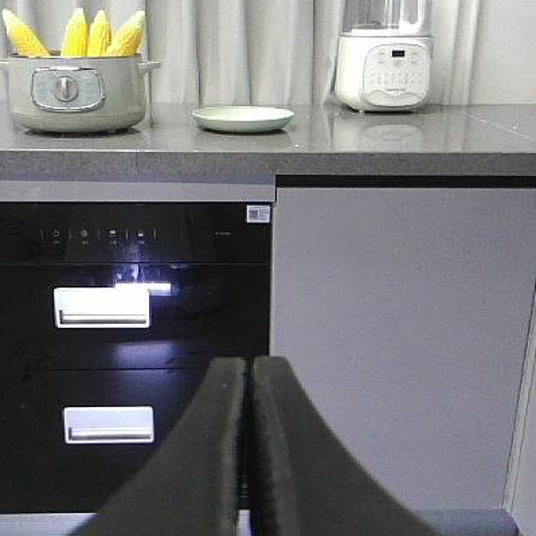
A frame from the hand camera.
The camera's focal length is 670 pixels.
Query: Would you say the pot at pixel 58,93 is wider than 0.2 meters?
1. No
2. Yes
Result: 1. No
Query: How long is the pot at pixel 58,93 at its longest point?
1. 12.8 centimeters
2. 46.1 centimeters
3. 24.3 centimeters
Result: 3. 24.3 centimeters
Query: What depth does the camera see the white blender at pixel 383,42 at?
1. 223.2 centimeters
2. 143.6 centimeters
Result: 2. 143.6 centimeters
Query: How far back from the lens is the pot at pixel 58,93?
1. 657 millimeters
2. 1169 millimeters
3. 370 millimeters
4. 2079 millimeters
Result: 2. 1169 millimeters
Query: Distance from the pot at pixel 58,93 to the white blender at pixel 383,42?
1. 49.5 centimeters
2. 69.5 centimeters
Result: 2. 69.5 centimeters
